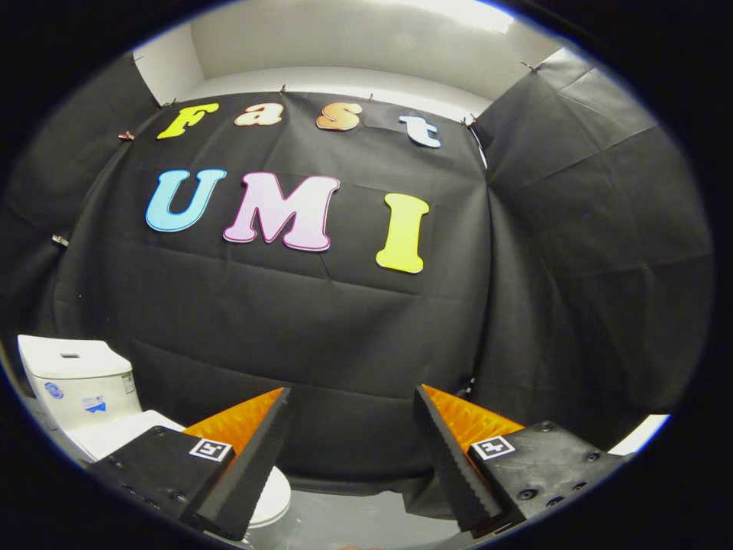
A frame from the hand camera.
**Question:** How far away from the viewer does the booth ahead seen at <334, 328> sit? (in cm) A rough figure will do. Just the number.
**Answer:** 68

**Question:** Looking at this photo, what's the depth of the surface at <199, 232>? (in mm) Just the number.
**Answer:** 697

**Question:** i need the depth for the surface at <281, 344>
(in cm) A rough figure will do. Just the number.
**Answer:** 65

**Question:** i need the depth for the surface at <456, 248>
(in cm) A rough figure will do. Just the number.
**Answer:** 80

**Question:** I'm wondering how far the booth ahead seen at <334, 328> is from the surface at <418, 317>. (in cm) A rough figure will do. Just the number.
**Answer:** 25

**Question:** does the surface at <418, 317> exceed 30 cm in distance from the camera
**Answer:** Yes

